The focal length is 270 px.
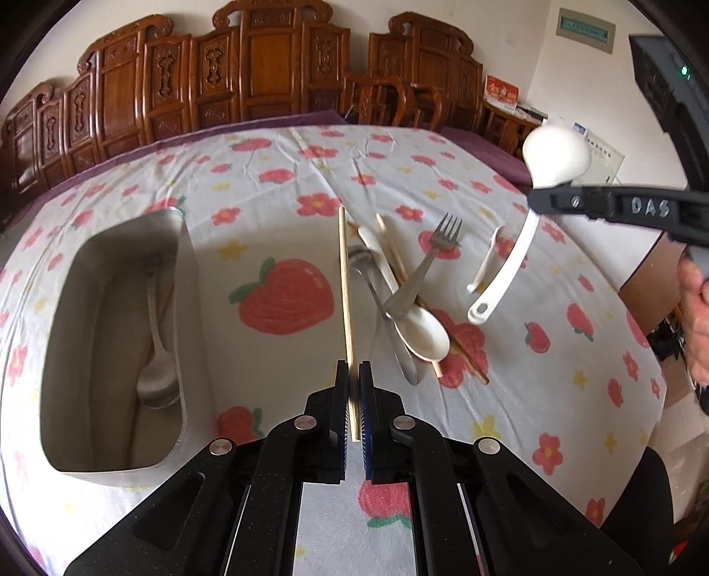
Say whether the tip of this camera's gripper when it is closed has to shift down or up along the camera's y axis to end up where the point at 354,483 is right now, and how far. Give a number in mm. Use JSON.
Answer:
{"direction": "down", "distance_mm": 69}

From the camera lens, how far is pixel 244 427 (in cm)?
14.4

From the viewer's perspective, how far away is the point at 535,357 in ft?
0.658

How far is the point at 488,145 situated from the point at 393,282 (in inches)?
47.52

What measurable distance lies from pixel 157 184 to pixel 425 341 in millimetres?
433

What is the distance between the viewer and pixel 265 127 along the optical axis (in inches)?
31.37

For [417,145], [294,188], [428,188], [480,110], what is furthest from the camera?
[480,110]

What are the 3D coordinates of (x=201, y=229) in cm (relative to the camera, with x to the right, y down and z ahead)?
(-16.3, -7.7, 25.1)

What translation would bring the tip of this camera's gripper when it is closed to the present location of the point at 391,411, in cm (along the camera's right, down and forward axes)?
(1.3, 0.2, -4.6)

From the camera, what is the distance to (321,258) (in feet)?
0.792

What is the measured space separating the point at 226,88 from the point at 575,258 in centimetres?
126.5

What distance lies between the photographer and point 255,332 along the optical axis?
0.612 feet

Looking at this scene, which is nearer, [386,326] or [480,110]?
[386,326]

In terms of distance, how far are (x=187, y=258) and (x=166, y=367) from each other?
0.084 m

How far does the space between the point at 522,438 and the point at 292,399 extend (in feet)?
0.548

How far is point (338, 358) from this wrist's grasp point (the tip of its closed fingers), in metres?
0.053

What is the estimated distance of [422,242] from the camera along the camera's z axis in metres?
0.276

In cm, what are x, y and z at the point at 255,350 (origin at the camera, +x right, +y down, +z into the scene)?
(-6.8, 3.3, 17.8)

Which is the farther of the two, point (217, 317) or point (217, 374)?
point (217, 317)

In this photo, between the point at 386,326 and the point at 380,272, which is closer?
the point at 386,326

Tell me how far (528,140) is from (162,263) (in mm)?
322

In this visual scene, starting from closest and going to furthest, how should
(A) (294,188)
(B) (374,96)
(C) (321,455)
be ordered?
(C) (321,455) → (A) (294,188) → (B) (374,96)

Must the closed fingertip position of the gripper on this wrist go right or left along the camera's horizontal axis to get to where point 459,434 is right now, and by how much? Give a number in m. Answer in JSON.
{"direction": "right", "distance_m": 0.070}

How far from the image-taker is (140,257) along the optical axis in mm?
198

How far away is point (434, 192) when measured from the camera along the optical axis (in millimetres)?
358

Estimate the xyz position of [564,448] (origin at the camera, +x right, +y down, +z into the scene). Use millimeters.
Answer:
(170, 119, 146)

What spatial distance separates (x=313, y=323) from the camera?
0.647 feet
